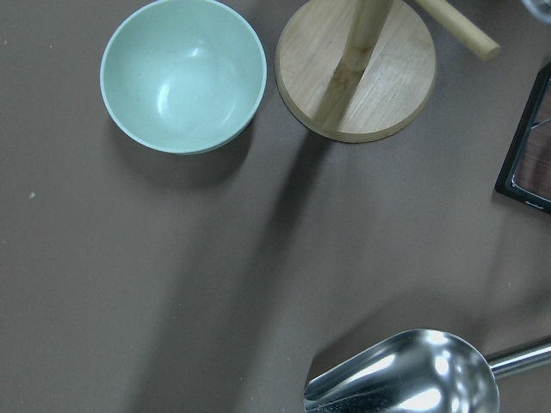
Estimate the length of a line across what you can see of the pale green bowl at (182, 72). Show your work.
True span ~ 13.3 cm
Edge pixels: (100, 77), (265, 77)
Span in pixels = 265 - 100 = 165 px
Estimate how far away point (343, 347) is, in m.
0.34
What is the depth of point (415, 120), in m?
0.37
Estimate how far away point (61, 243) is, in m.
0.36
